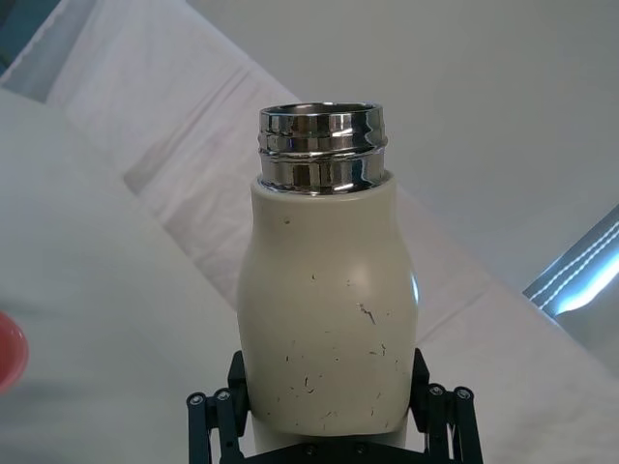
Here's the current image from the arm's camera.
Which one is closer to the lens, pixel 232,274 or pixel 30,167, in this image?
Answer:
Pixel 30,167
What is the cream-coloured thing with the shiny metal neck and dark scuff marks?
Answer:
It looks like an insulated metal bottle with its lid off.
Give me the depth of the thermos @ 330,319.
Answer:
122 mm
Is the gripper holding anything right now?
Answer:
Yes, its black fingers are on either side of a scuffed cream bottle and appear to be holding it.
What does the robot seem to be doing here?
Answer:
It seems to be gripping or moving an open bottle, though the exact goal isn't clear from one photo.
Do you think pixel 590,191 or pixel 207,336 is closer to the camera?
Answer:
Pixel 207,336
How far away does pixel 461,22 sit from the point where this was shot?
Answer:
665 mm
